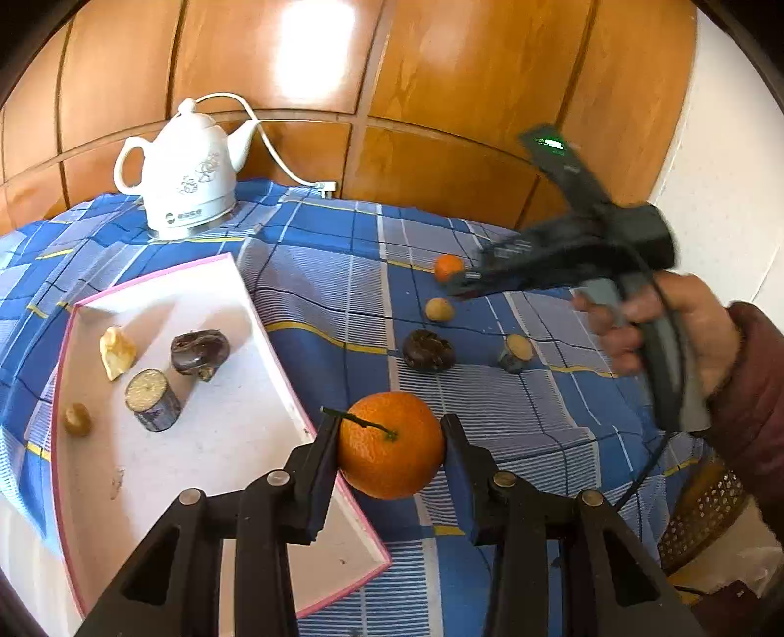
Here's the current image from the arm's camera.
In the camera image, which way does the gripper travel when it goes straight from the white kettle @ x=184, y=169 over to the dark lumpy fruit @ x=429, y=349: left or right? Right.
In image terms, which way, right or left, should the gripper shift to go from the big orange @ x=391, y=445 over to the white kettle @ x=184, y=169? Left.
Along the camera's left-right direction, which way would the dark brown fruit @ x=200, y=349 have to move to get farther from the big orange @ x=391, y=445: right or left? Left.
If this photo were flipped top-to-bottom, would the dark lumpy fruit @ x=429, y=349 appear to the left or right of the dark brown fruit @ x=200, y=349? Right.
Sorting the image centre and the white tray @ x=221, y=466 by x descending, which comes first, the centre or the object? The centre.
